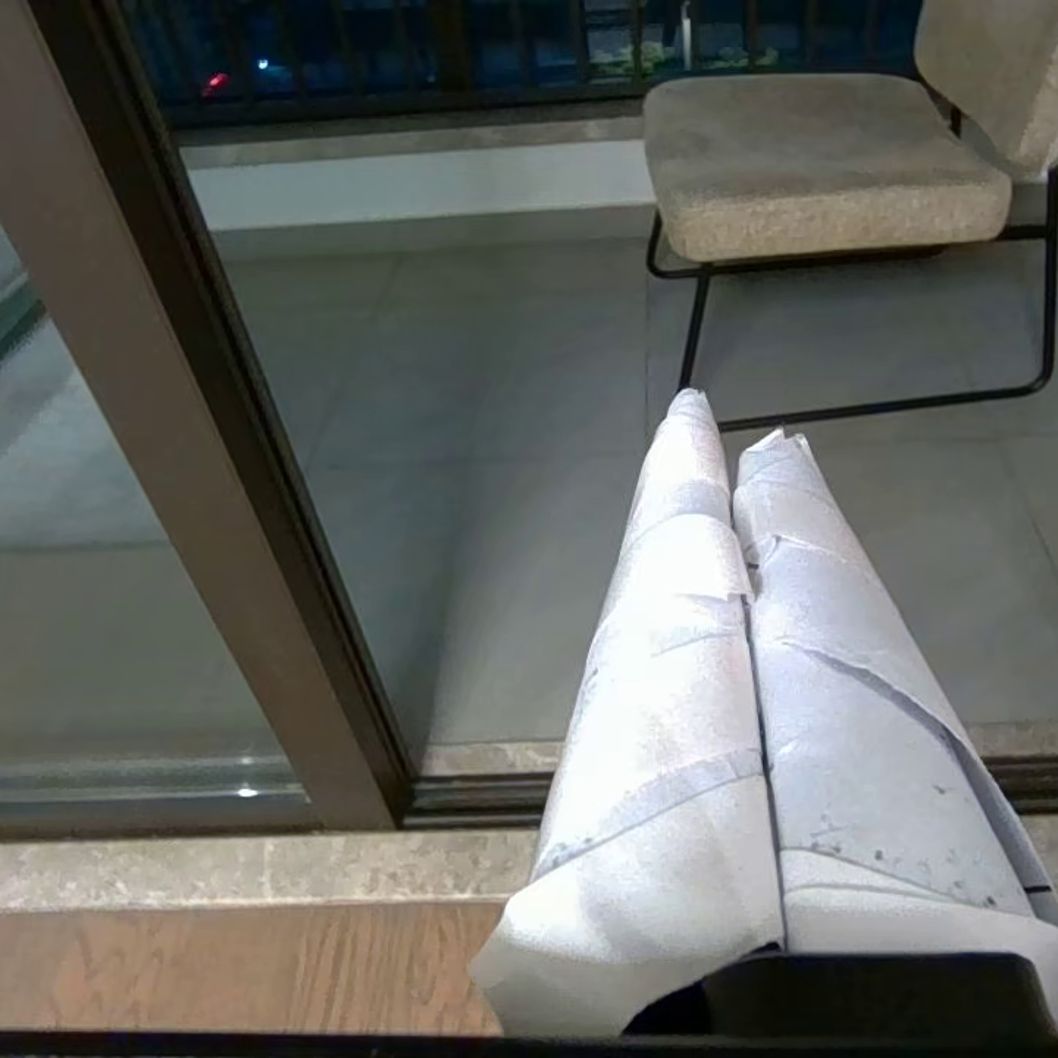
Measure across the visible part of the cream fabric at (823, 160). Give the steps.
Actual span ≈ 52.1 cm
Opposite edges: (650, 174), (969, 149)
Apparent span = √((969 - 650)² + (174 - 149)²) = 320 px
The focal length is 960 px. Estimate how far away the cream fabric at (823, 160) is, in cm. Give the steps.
Distance from the camera = focal length × actual span / apparent span = 960 × 52.1 / 320 = 156.3 cm
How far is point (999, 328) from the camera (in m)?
1.865
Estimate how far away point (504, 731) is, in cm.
126.4
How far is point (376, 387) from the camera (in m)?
1.829
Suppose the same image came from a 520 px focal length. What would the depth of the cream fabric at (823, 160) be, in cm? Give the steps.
Distance from the camera = focal length × actual span / apparent span = 520 × 52.1 / 320 = 84.7 cm
